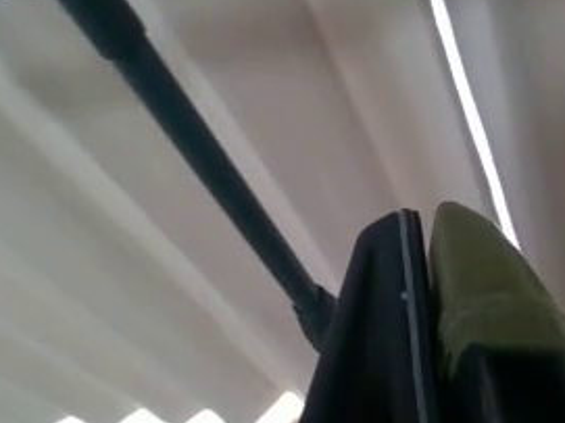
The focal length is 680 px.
The distance from the camera to the spot at pixel (209,30) is 60.6 cm.
In this image, the depth of the spot at pixel (307,42) is roughly 63.1 cm.
The spot at pixel (207,9) lies at a distance from the spot at pixel (209,30) of about 1.8 cm.
Measured from the camera, the farther of the spot at pixel (265,134) and the spot at pixel (207,9) is the spot at pixel (265,134).
The z-distance from the camera to the spot at pixel (121,296) is 101.3 cm.
Relative to the camera, the spot at pixel (51,249) is deeper than the spot at pixel (532,105) by 27.3 cm.
